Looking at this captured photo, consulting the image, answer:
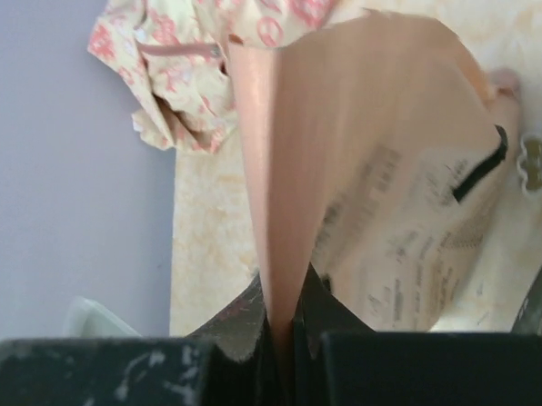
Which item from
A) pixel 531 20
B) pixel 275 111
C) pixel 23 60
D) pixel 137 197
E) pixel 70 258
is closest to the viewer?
pixel 275 111

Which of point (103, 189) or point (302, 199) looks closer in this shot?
point (302, 199)

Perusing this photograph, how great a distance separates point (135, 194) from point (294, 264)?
24.68 inches

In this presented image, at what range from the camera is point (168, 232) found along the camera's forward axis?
69.9 centimetres

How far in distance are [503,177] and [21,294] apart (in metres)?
0.632

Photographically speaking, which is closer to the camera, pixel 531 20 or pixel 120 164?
pixel 531 20

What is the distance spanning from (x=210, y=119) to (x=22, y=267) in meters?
0.347

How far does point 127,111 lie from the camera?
2.162ft

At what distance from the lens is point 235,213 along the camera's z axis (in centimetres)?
55.0

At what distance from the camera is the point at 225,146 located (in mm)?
566

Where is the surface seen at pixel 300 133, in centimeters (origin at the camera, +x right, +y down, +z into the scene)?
(0.8, -1.8, 10.2)

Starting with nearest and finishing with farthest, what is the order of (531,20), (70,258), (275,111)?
(275,111) < (531,20) < (70,258)

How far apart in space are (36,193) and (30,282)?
13.0 centimetres

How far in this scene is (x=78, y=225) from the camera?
63.0cm

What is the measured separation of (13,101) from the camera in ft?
1.825

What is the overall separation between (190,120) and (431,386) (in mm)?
562

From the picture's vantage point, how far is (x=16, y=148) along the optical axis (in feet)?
1.854

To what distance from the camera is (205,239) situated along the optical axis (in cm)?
61.0

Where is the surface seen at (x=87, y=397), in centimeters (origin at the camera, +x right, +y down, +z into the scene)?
(-1.4, 1.5, 3.1)

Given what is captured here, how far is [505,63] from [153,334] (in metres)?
0.692

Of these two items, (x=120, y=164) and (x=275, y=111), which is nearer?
(x=275, y=111)

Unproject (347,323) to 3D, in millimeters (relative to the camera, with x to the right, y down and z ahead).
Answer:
(17, 26, 83)

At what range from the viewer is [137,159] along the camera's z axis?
2.231ft
